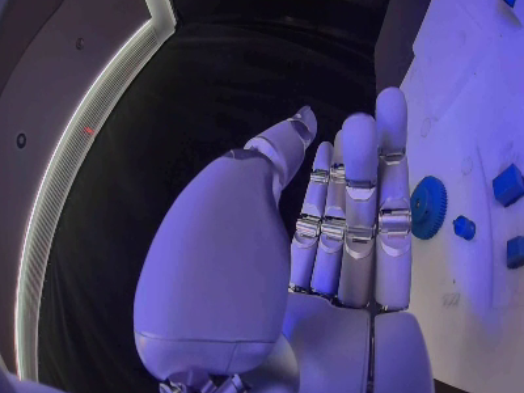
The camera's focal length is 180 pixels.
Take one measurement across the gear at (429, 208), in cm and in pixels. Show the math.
Physical size ≈ 5.8 cm
Opposite edges: (429, 176), (429, 239)
Apparent size = 239 - 176 = 63 px
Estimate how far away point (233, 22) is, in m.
1.103
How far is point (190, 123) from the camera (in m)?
0.818
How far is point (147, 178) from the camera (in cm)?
74.3
